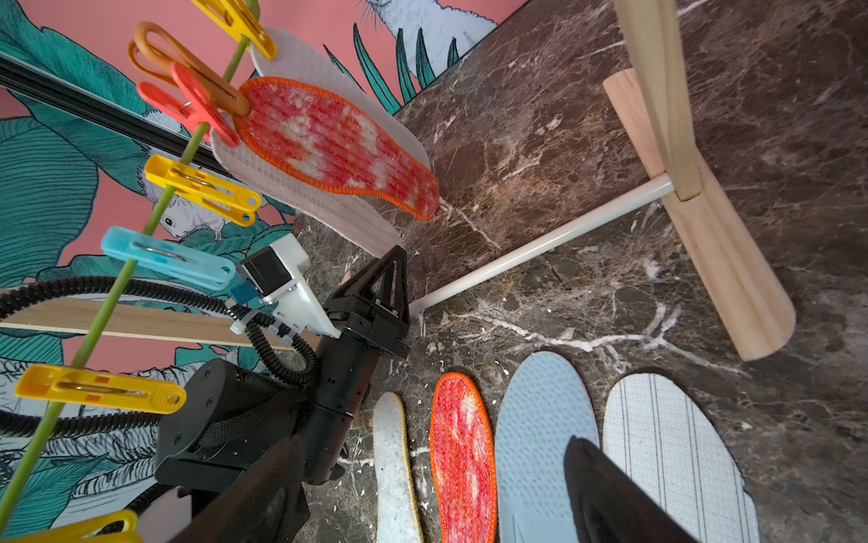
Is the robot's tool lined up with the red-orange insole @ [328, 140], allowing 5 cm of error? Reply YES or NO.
NO
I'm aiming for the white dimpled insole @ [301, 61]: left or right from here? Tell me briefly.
Easy: left.
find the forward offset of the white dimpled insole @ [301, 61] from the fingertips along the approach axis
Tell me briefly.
Roughly 22.9 cm ahead of the tips.
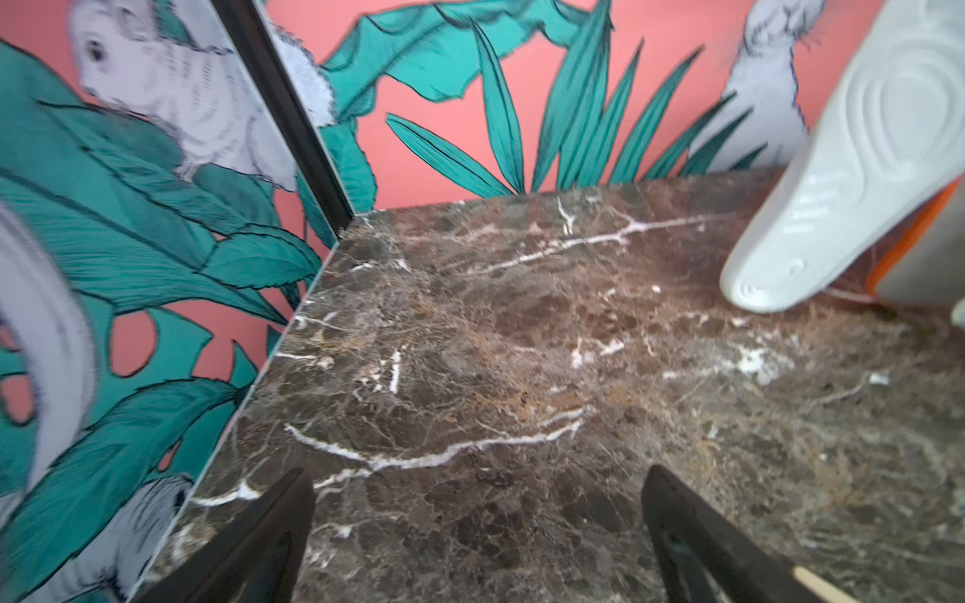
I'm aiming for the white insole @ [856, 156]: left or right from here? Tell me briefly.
Easy: right.
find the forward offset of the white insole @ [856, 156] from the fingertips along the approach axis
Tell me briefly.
Roughly 11.4 cm ahead of the tips.
